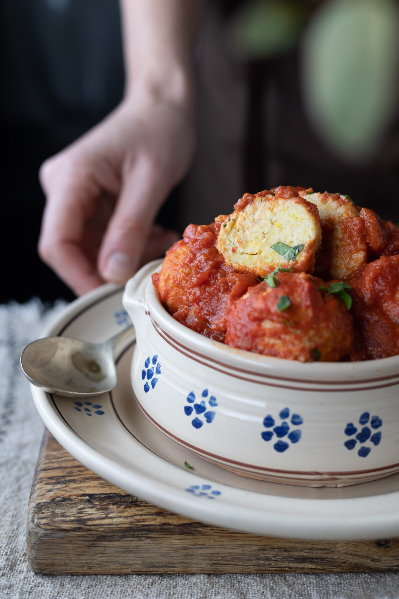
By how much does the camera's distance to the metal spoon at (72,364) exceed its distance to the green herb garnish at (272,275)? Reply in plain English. That's about 3 inches.
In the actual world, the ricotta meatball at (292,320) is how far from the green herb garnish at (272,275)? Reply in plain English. Just about 1 inch.
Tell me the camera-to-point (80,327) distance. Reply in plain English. Roughly 17 inches.
